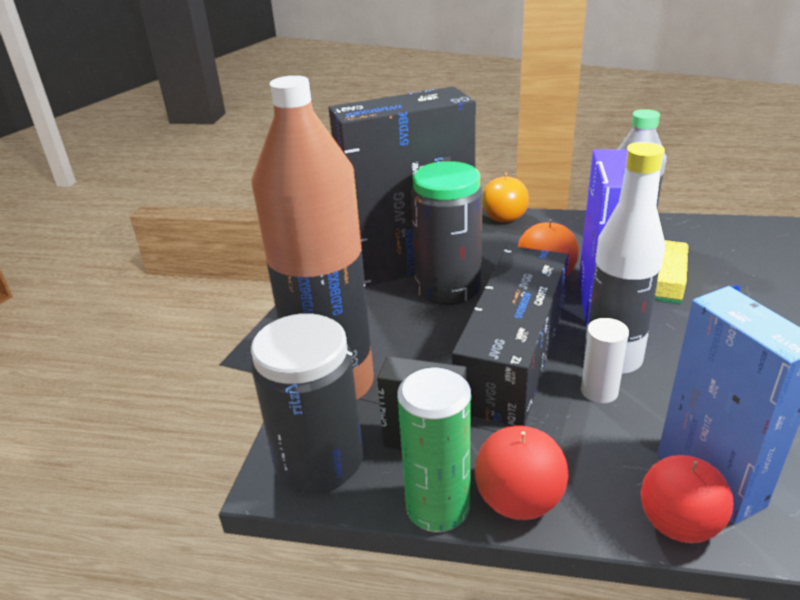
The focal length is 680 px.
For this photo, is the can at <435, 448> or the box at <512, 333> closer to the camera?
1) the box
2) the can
2) the can

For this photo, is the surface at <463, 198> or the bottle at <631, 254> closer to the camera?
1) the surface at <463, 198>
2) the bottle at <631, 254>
2) the bottle at <631, 254>

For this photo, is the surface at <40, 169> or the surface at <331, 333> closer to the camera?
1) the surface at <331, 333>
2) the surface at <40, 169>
1) the surface at <331, 333>

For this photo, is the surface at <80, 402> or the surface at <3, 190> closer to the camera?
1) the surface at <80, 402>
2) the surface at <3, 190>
1) the surface at <80, 402>

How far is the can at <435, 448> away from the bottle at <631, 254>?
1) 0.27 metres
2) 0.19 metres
1) 0.27 metres

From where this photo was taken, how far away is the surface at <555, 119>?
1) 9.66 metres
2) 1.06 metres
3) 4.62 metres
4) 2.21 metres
4) 2.21 metres

